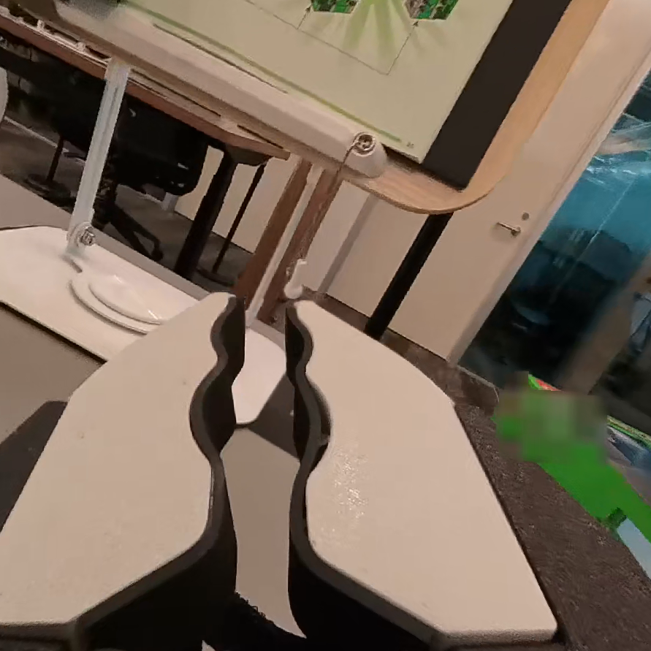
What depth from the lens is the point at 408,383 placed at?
101mm

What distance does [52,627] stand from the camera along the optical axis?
0.192ft

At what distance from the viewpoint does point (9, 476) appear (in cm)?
7.6

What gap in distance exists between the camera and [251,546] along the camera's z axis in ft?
0.804

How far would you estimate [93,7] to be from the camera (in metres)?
0.322

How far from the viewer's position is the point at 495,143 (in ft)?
1.098

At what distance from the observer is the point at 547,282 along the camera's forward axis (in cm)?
392.1

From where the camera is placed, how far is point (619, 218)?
3.804 metres

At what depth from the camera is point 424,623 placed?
0.209 ft
